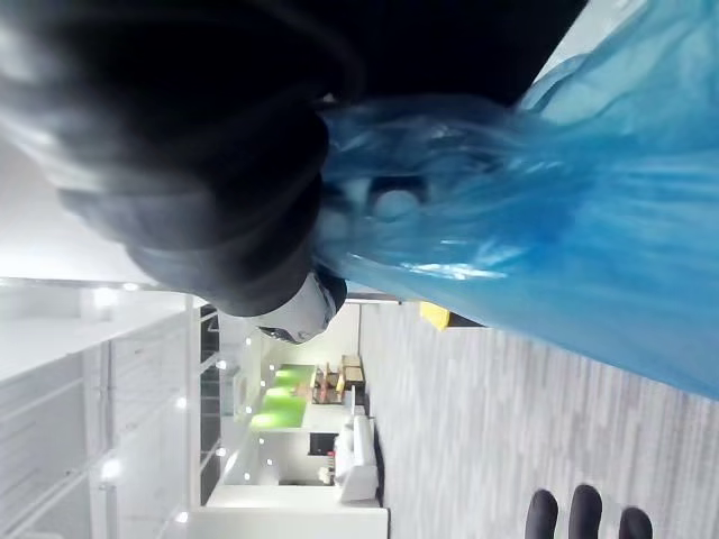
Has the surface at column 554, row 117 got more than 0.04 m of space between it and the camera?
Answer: yes
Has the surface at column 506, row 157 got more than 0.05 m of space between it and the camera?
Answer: yes
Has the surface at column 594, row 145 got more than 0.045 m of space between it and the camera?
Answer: yes
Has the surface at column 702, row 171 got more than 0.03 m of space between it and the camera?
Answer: yes
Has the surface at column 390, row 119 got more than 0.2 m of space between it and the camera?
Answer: no
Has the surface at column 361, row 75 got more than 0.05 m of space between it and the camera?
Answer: yes
